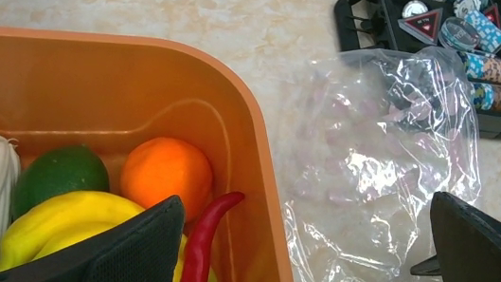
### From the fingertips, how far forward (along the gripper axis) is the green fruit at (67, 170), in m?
Approx. 0.10 metres.

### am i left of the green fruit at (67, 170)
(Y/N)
N

